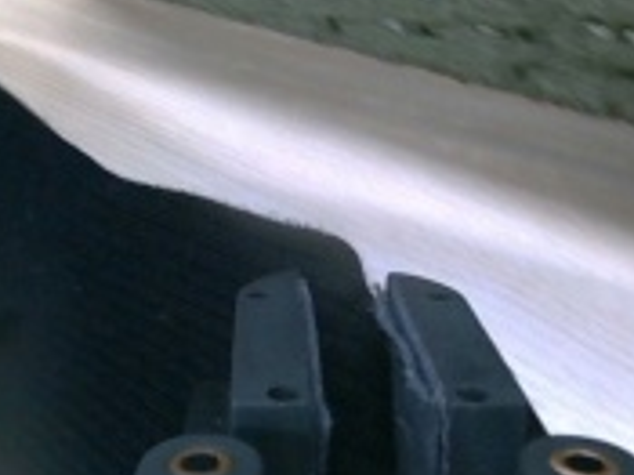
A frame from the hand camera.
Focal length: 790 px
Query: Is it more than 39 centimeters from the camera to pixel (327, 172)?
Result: no
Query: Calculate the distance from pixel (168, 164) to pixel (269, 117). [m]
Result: 0.030
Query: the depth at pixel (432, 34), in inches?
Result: 7.2
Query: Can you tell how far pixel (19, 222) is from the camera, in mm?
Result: 178
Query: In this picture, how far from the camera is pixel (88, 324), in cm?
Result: 15.6
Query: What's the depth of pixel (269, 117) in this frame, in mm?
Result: 204
